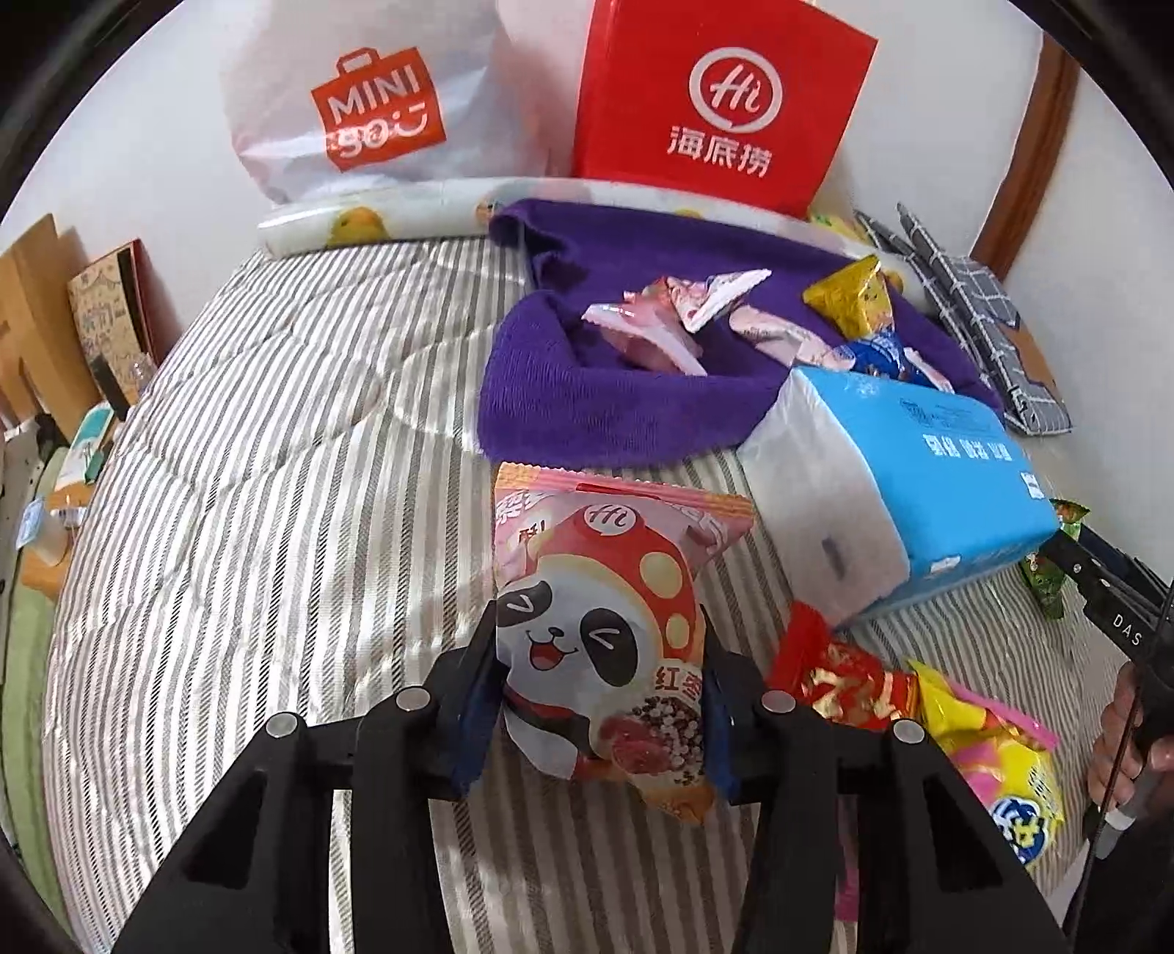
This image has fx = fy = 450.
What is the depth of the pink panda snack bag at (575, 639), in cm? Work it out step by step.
Actual span ≈ 4.1 cm
Endpoints: (497, 628), (703, 657)
Span in pixels = √((703 - 497)² + (657 - 628)²) = 208 px
Depth = focal length × actual span / span in pixels = 450 × 4.1 / 208 = 8.9 cm
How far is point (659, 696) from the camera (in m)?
0.082
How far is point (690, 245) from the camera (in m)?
0.300
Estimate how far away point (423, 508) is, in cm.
15.3
